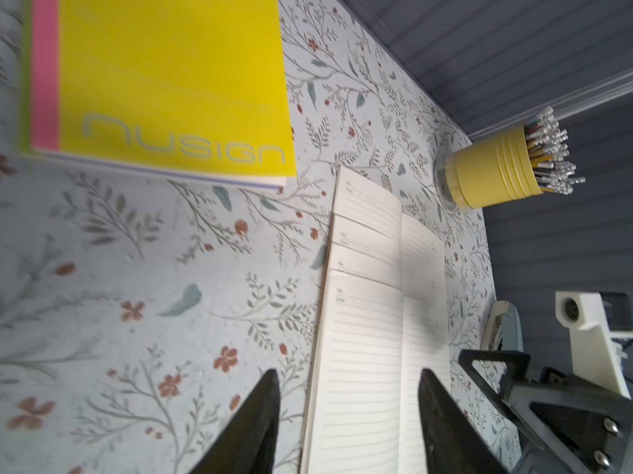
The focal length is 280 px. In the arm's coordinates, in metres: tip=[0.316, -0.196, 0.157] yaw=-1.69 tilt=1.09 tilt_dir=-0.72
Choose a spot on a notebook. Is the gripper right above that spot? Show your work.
Notebook: pixel (154, 72)
Where the gripper would land: (193, 361)
Offset right in the picture: about -0.063 m
Offset up in the picture: about 0.164 m
Picture right, in the arm's axes = (cos(yaw), sin(yaw)) = (cos(-1.69), sin(-1.69)) = (-0.119, -0.993)
Picture up, in the arm's axes = (-sin(yaw), cos(yaw)) = (0.993, -0.119)
Move = offset right * picture right + offset up * picture up = -0.063 * (-0.119, -0.993) + 0.164 * (0.993, -0.119) = (0.170, 0.043) m
New position = tip + move = (0.316, -0.196) + (0.170, 0.043) = (0.486, -0.153) m
Distance to move = sqrt(0.170^2 + 0.043^2) = 0.175 m
Lined up (within 0.02 m)? 0.175 >= 0.02, so no
